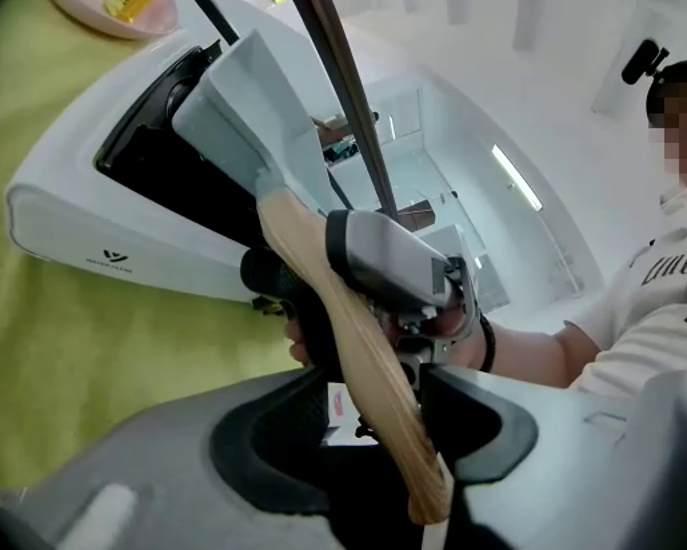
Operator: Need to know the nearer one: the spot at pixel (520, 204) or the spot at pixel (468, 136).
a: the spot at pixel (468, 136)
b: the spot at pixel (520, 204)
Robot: b: the spot at pixel (520, 204)
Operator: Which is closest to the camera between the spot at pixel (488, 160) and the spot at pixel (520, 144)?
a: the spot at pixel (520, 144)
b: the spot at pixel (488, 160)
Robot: a: the spot at pixel (520, 144)
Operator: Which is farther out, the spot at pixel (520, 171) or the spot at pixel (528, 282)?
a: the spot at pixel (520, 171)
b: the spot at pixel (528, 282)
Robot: b: the spot at pixel (528, 282)
